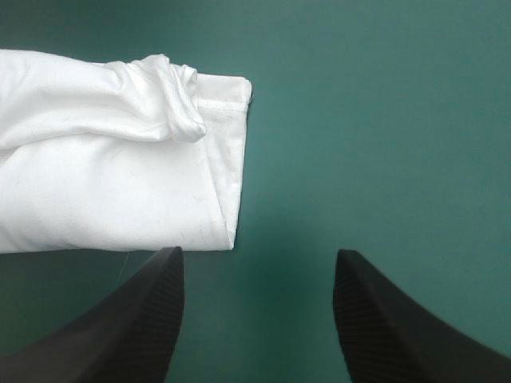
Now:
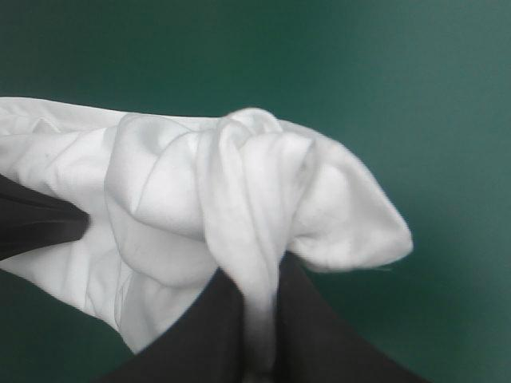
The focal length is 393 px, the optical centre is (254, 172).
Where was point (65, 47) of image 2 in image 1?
out of view
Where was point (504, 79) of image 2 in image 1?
[215, 11]
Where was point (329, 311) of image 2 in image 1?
on the gripper
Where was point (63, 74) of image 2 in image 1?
out of view
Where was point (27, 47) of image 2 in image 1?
out of view
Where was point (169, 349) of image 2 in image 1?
on the gripper
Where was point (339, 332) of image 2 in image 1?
on the gripper
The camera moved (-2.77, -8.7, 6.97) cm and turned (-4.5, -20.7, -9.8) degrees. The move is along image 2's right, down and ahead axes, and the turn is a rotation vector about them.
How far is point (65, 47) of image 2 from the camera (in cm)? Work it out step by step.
Same point in image 1: out of view, so can't triangulate
Depth ≈ 30.9 cm
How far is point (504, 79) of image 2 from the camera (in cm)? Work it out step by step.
Same point in image 1: (215, 11)
Lens distortion: small
With the camera's turn undone = (215, 11) rotated by (4.5, 20.7, 9.8) degrees = (394, -27)
Shift in x = 394 − 504 = -110 px
Pixels from centre = 394 − 254 = 140 px
Depth = (focal length × move right − pixels from centre × move ahead) / shift = (393 × (-2.77) − 140 × 6.97) / (-110) = (-1088.61 − 975.8) / (-110) = -2064.41 / (-110) = 18.8 cm
